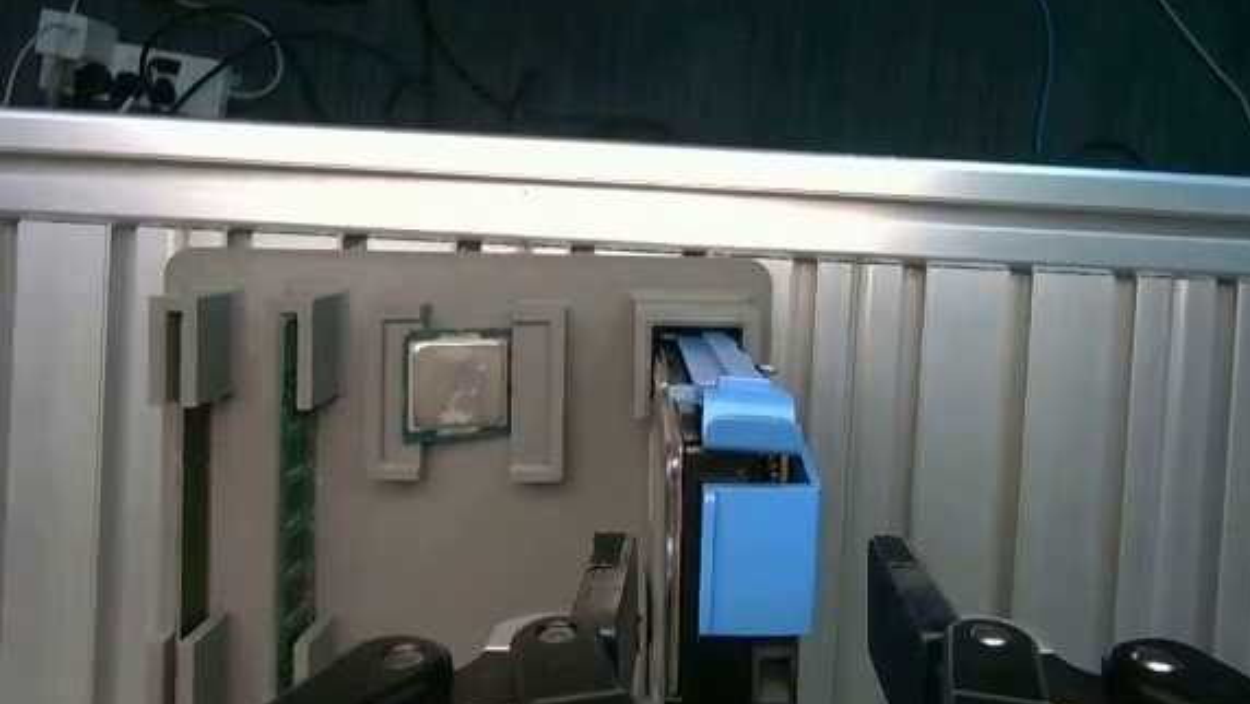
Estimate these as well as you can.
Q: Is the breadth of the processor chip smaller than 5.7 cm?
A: Yes
